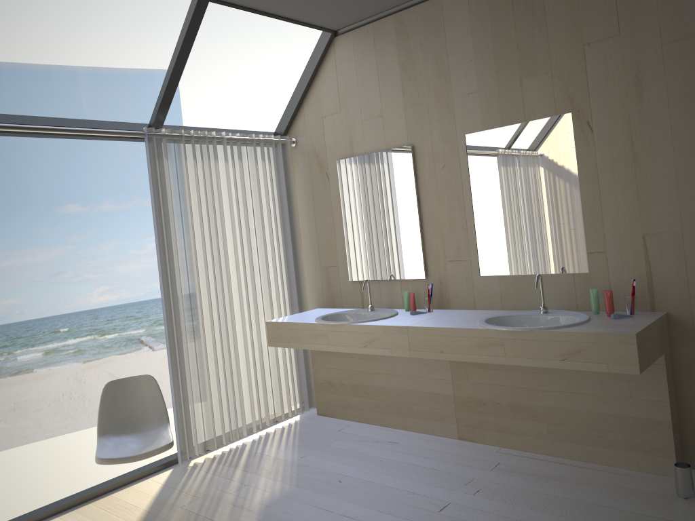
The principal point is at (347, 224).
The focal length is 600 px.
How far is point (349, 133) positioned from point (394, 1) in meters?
0.94

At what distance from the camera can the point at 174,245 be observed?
12.3 ft

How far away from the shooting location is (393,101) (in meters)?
3.98

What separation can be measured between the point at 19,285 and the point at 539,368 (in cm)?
1192

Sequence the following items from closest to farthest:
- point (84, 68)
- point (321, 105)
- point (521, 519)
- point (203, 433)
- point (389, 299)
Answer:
point (521, 519)
point (203, 433)
point (389, 299)
point (321, 105)
point (84, 68)

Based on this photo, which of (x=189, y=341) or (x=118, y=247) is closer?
(x=189, y=341)

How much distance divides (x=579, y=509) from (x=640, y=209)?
1457mm

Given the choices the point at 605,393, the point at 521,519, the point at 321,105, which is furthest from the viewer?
the point at 321,105

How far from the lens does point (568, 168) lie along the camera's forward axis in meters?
3.25

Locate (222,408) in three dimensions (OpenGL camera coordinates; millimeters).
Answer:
(-820, -1210, -3958)

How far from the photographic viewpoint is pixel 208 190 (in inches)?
158

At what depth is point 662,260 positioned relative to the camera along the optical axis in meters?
2.97

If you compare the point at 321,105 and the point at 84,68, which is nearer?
the point at 321,105

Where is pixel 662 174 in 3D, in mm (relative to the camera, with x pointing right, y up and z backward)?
(1544, 244, -2949)

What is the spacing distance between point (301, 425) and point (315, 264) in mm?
1166

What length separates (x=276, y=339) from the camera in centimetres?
410

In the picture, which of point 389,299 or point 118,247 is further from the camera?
point 118,247

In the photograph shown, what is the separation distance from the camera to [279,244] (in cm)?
440

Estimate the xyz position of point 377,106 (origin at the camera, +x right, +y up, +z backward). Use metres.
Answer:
(0.20, 0.80, -4.07)

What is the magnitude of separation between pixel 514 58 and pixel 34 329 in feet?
39.6

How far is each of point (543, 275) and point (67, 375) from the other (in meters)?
12.0

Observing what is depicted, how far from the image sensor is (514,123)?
3435mm

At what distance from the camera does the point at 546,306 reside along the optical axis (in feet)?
10.6
